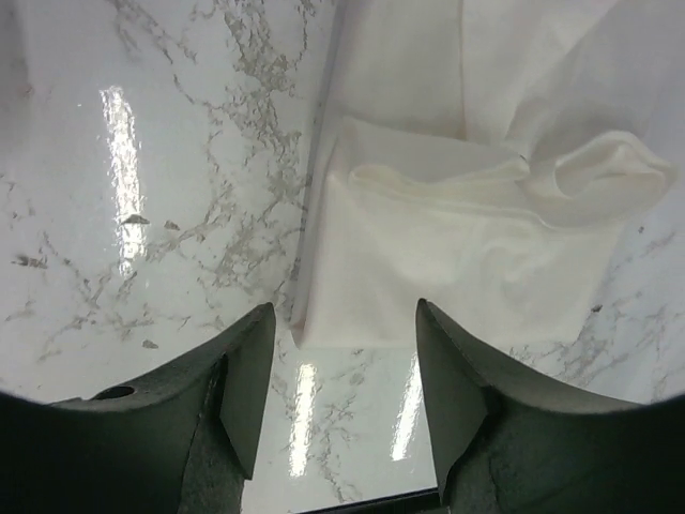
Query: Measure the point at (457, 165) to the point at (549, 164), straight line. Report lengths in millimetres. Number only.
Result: 91
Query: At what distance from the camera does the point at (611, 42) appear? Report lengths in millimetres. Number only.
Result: 287
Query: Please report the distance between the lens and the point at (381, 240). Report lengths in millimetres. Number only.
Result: 302
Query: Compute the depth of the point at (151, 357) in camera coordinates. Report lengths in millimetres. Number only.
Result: 293
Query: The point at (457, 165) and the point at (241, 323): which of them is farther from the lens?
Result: point at (457, 165)
